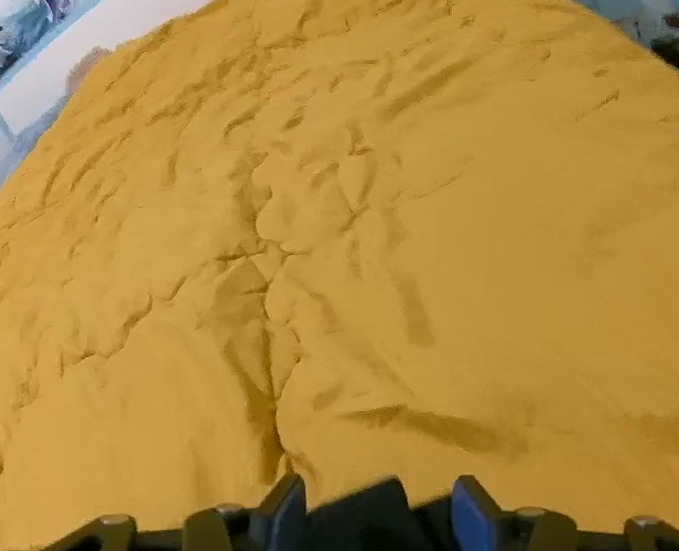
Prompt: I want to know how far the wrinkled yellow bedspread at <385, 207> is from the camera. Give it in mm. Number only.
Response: 387

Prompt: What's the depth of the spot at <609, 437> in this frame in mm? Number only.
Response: 172

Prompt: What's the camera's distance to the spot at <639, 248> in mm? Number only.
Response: 238

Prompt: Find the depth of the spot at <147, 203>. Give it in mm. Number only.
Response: 685

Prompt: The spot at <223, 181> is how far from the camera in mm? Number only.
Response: 567

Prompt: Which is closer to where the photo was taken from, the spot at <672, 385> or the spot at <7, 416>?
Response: spot at <672, 385>

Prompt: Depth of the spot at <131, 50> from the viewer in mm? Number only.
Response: 1242

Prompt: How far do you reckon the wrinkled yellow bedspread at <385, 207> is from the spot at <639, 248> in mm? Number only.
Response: 193

